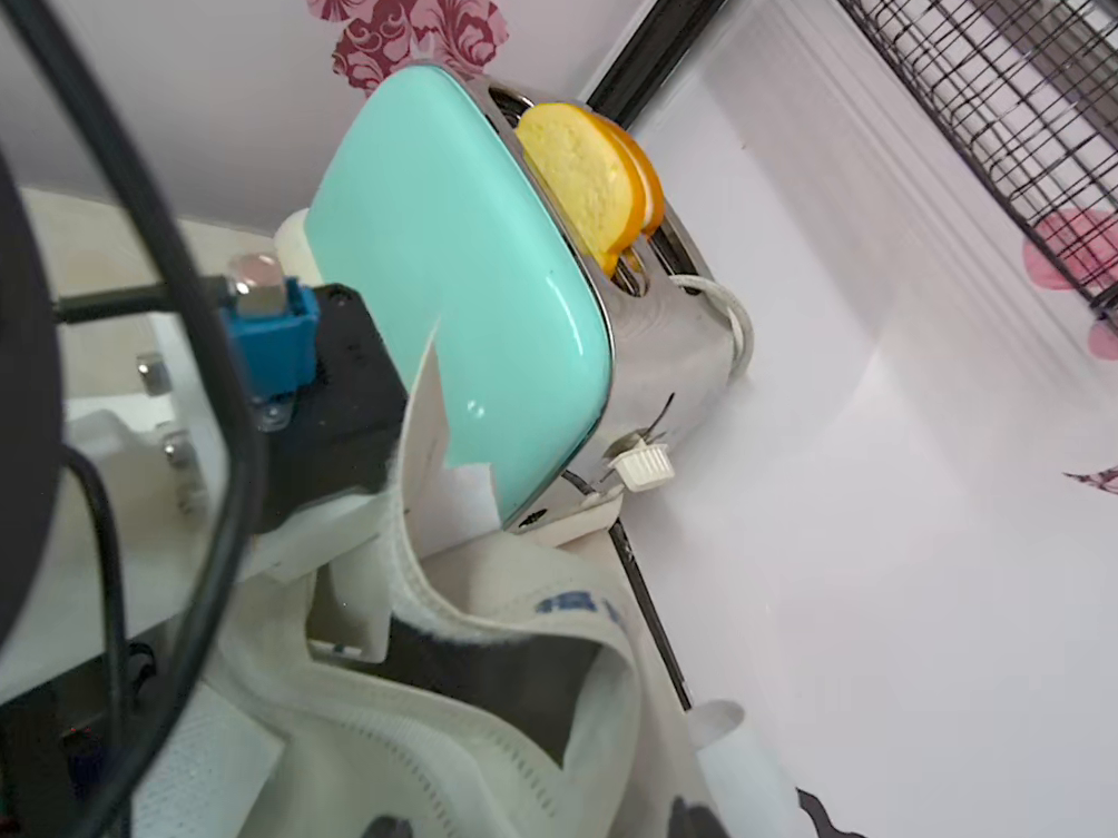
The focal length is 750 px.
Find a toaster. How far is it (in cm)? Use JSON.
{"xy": [584, 357], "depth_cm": 37.8}
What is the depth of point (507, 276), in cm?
40.0
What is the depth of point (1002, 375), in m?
0.43
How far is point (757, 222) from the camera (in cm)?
55.3
